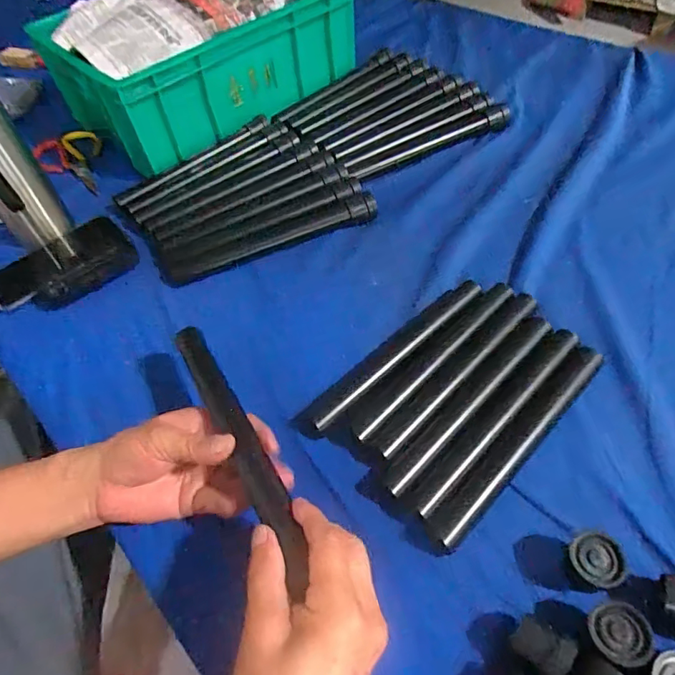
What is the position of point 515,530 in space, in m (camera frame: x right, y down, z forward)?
(0.132, 0.141, 0.378)

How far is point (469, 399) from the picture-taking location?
43.2 centimetres

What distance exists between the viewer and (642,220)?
0.555 meters

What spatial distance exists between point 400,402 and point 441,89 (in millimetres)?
522

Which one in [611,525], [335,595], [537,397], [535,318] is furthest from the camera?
[535,318]

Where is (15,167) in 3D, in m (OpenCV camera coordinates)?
(-0.363, -0.193, 0.557)

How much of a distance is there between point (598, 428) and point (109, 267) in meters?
0.544

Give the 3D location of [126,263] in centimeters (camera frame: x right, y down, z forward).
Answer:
(-25.2, -9.1, 59.5)

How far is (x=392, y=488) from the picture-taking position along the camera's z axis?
395 mm

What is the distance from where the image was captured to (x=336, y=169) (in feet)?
2.125

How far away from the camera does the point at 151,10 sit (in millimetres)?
652

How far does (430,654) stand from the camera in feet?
1.128

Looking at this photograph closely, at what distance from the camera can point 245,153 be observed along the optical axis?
0.678m

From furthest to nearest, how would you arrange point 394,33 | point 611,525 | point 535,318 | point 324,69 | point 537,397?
point 394,33 > point 324,69 > point 535,318 > point 537,397 > point 611,525

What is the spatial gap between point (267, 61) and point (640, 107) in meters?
0.517

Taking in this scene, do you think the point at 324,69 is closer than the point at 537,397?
No

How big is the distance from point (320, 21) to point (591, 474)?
673 millimetres

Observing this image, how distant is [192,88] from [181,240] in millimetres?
202

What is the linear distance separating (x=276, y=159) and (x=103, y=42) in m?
0.264

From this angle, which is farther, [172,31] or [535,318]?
[172,31]

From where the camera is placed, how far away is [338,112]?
72.5 cm

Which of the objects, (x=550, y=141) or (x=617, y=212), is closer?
(x=617, y=212)

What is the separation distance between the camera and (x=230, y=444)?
36.0cm
